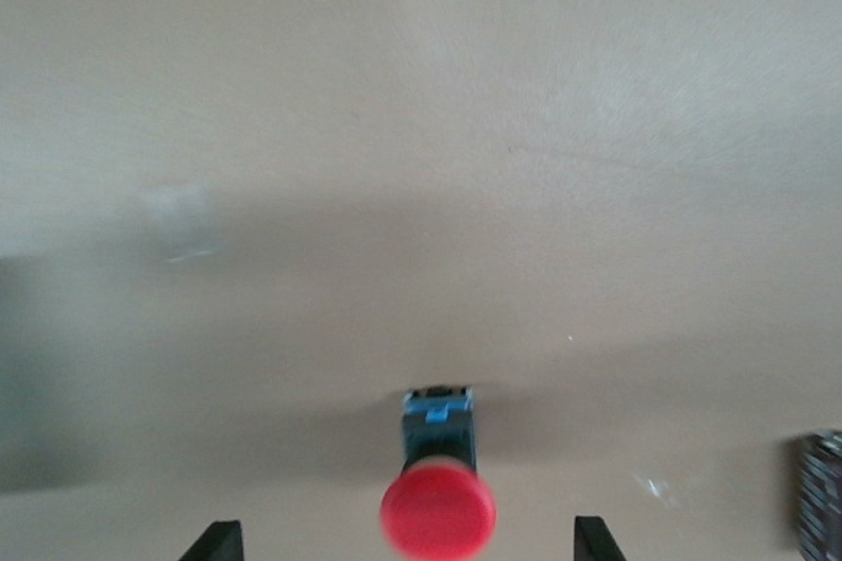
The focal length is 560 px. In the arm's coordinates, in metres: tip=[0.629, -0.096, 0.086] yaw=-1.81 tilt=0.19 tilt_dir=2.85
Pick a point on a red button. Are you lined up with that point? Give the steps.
Red button: at (439, 509)
Spot straight below the gripper: (416, 489)
Gap right in the picture: about 0.008 m
Gap up in the picture: about -0.006 m
Picture right, in the arm's axes = (cos(yaw), sin(yaw)) = (cos(-1.81), sin(-1.81)) = (-0.237, -0.972)
Picture up, in the arm's axes = (-sin(yaw), cos(yaw)) = (0.972, -0.237)
Move = gap right * picture right + gap up * picture up = 0.008 * (-0.237, -0.972) + (-0.006) * (0.972, -0.237) = (-0.008, -0.006) m
Target = tip + move = (0.629, -0.096) + (-0.008, -0.006) = (0.621, -0.102) m
Distance to move = sqrt((-0.008)^2 + (-0.006)^2) = 0.010 m
Lined up (within 0.02 m)? 0.010 < 0.02, so yes
